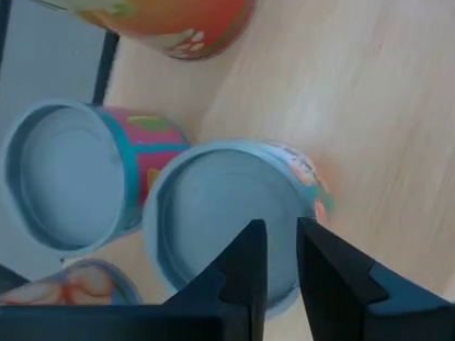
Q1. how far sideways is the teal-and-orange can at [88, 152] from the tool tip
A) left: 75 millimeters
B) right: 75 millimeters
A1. A)

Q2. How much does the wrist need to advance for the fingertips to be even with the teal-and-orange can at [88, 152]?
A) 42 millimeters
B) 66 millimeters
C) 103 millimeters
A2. A)

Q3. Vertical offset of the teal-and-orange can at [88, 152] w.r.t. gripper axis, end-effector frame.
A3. Up: 13 millimeters.

